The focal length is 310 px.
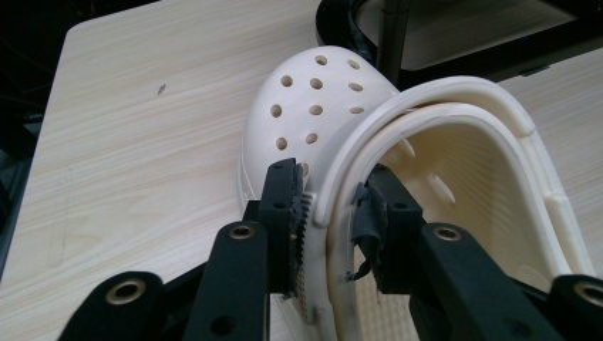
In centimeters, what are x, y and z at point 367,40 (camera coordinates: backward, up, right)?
(-28.8, 12.2, 6.2)

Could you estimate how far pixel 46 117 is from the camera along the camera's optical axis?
29.1 centimetres

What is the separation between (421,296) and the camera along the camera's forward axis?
7.1 centimetres

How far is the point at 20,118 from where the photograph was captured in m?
1.140

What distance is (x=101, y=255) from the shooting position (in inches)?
7.67

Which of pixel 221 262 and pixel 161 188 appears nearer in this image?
pixel 221 262

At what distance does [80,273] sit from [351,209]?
18.8cm

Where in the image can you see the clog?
[313, 107]

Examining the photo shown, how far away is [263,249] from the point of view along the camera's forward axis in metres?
0.066

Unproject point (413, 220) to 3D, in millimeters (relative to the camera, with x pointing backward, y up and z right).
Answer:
(-76, -12, 27)

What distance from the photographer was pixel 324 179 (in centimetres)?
8.8

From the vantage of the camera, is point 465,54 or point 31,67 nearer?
point 465,54

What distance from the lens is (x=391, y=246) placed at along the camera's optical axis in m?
0.077

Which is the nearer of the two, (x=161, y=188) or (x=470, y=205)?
(x=470, y=205)

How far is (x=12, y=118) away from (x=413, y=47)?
140.5cm

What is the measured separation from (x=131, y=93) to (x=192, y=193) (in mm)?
153

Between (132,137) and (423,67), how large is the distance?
258 mm

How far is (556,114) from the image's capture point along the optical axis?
0.222 metres
